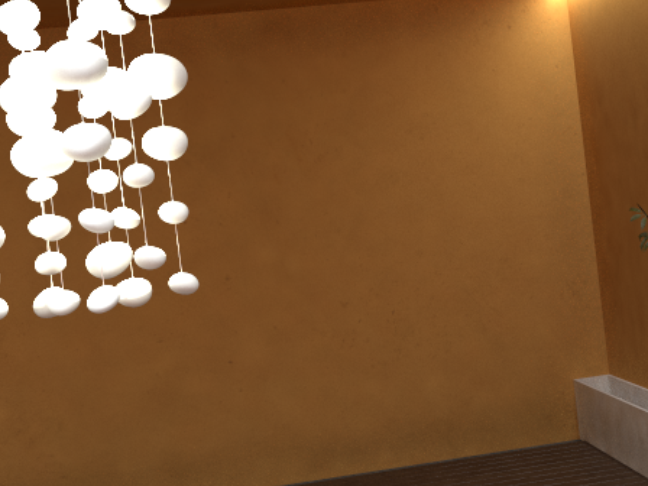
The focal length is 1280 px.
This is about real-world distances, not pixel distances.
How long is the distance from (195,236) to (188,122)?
71 cm

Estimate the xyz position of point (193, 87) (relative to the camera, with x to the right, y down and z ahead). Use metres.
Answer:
(-0.81, -0.97, 8.18)

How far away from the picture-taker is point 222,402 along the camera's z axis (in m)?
8.21

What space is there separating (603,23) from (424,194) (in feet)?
5.25

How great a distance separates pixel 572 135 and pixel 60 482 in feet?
12.8

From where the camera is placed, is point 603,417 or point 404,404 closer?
point 603,417

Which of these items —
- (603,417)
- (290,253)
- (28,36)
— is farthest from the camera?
(290,253)

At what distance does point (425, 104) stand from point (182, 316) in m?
2.04

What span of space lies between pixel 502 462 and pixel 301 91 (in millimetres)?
2658

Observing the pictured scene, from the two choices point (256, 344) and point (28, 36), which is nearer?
point (28, 36)

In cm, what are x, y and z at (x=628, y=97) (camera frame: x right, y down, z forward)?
(176, -85, 730)

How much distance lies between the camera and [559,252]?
8358mm

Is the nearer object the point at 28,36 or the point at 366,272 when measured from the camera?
the point at 28,36

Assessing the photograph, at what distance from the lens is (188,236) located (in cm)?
818

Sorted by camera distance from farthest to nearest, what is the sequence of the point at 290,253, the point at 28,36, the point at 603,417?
the point at 290,253 → the point at 603,417 → the point at 28,36

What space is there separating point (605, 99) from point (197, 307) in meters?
2.85

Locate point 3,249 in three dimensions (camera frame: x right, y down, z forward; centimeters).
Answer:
(-193, 4, 811)

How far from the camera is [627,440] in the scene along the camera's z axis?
287 inches

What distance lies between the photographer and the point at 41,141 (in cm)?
327

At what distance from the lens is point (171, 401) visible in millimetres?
8192

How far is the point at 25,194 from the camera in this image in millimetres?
8109

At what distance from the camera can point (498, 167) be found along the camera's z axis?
27.3 feet

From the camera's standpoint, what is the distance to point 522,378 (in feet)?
27.4
